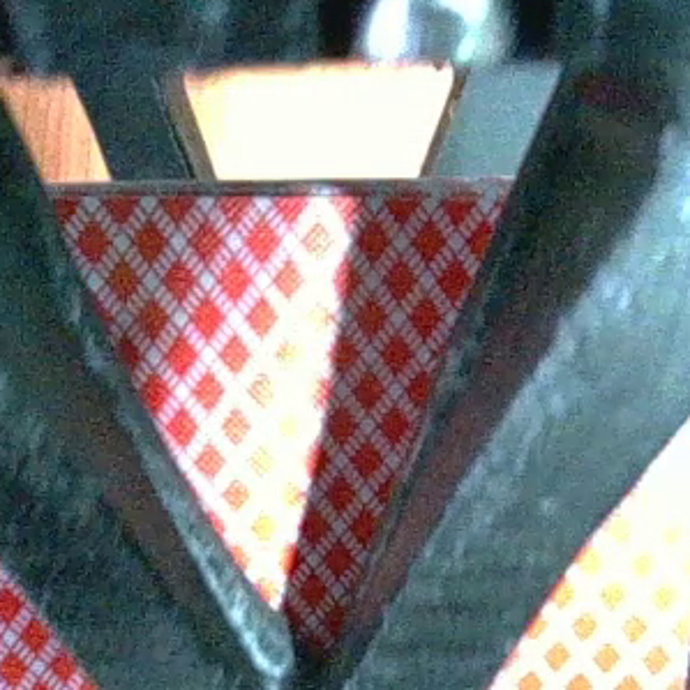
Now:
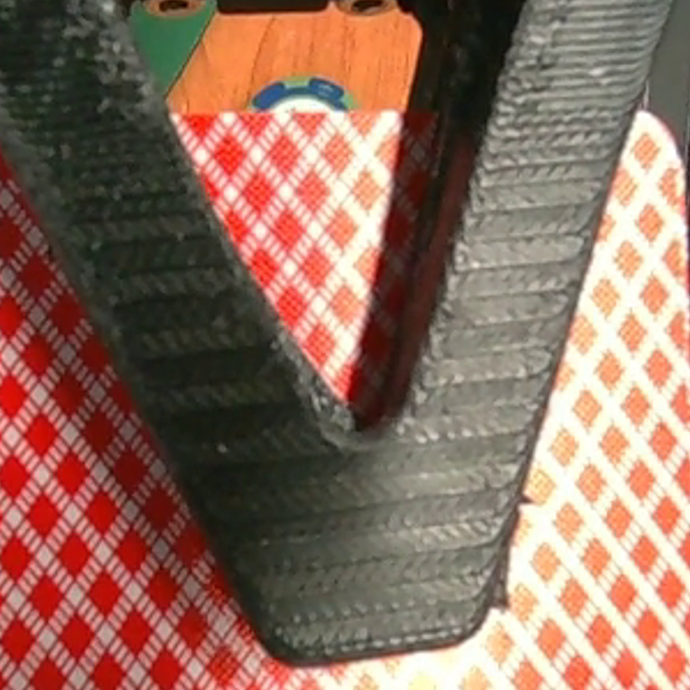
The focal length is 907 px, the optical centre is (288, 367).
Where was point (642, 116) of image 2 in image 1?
moved
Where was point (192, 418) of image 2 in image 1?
moved
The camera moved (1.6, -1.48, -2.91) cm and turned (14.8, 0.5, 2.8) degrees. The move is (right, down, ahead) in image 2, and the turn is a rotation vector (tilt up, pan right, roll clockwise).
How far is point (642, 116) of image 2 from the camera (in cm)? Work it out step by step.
In image 1: it moved, so can't triangulate
Estimated depth ≈ 6.6 cm
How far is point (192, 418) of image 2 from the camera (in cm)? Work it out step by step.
In image 1: it moved, so can't triangulate
Estimated depth ≈ 5.5 cm
